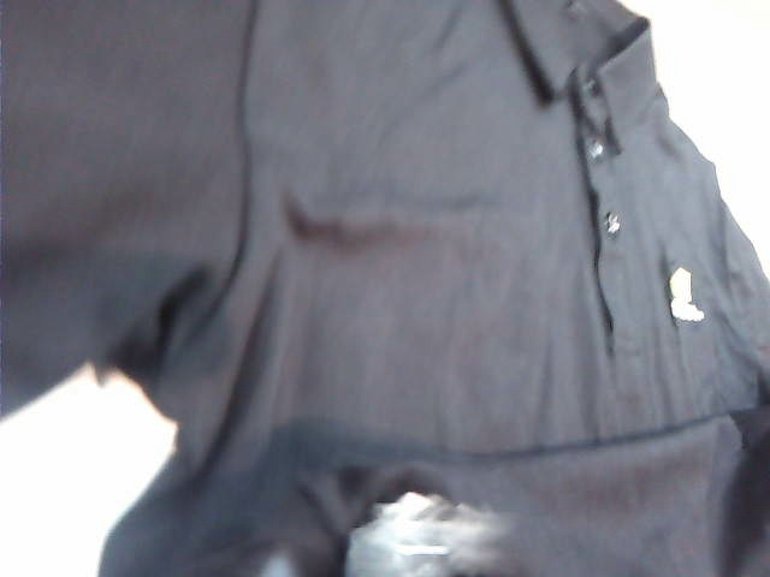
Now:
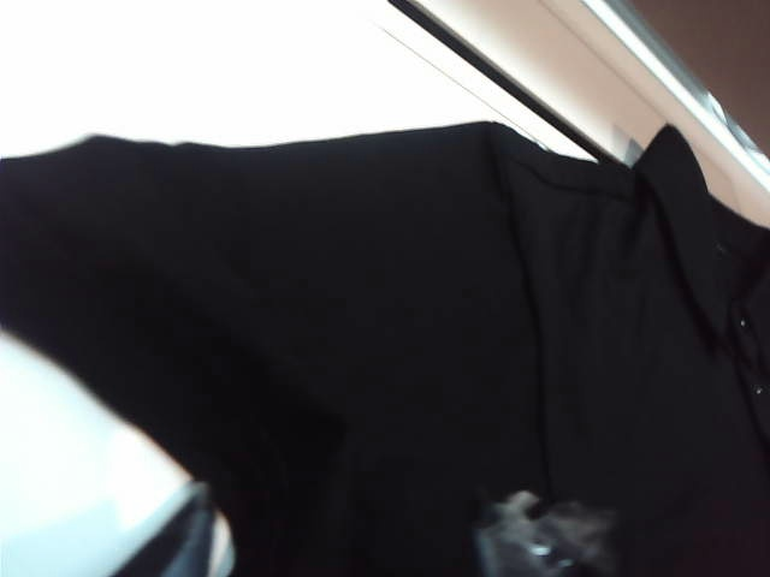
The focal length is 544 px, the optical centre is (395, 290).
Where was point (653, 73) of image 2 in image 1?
out of view
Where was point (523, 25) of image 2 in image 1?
out of view
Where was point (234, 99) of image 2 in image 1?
out of view
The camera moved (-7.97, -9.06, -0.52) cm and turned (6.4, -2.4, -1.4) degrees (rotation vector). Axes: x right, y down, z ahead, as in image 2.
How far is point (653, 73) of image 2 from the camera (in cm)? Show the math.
Same point in image 1: out of view, so can't triangulate
Depth by eye ≈ 41.4 cm
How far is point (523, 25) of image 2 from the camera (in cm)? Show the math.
Same point in image 1: out of view, so can't triangulate
Depth by eye ≈ 28.5 cm
